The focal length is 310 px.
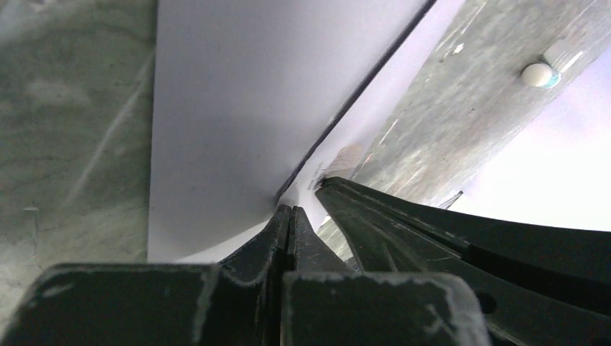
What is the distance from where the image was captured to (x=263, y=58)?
0.260 feet

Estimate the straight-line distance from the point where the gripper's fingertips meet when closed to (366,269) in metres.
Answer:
0.05

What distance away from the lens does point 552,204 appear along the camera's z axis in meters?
0.65

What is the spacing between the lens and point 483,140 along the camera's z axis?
398mm

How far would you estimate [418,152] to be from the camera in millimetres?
238

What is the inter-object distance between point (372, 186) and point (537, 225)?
113 millimetres

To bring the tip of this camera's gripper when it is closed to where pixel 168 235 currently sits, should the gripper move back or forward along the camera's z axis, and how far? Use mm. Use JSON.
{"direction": "back", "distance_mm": 42}

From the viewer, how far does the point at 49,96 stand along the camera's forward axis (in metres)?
0.06

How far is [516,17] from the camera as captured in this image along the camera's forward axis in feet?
0.55

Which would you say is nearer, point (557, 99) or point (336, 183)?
point (336, 183)

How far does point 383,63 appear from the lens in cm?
11.6

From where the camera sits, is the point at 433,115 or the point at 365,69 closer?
the point at 365,69

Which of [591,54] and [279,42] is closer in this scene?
[279,42]

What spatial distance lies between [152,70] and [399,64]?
94 millimetres

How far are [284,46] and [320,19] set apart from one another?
0.01 m

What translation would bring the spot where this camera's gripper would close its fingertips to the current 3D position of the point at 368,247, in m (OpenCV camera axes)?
(0.038, 0.018, 0.004)

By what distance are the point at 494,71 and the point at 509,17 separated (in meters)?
0.06

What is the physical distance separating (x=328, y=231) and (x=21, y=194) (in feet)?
0.64

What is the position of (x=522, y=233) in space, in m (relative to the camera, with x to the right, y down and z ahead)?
(0.086, 0.023, 0.121)

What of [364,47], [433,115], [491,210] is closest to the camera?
[364,47]

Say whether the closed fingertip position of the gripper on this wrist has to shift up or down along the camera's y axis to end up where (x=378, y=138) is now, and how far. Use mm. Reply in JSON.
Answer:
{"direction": "up", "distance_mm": 37}

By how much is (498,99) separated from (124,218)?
0.31 metres

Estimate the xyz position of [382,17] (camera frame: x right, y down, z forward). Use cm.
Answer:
(2.4, -4.9, 9.6)

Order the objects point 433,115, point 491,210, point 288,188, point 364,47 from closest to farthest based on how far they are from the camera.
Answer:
point 364,47, point 288,188, point 433,115, point 491,210

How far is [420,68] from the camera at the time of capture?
136 millimetres

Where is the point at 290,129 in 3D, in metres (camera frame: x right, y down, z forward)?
(-0.005, -0.016, 0.109)

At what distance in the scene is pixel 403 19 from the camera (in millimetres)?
103
